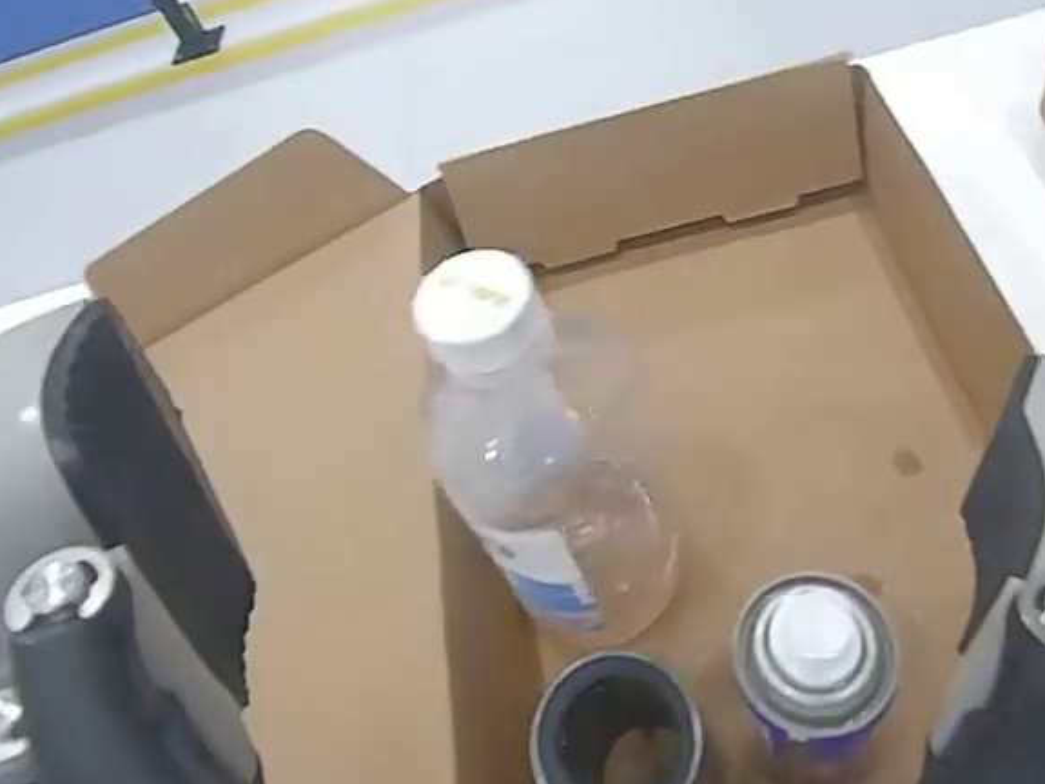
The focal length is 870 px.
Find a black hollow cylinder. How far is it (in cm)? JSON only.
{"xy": [615, 750], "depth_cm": 30.1}
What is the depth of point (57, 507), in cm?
9.2
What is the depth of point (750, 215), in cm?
44.6
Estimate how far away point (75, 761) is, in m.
0.072
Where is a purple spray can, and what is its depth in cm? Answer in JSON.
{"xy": [817, 683], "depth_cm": 21.7}
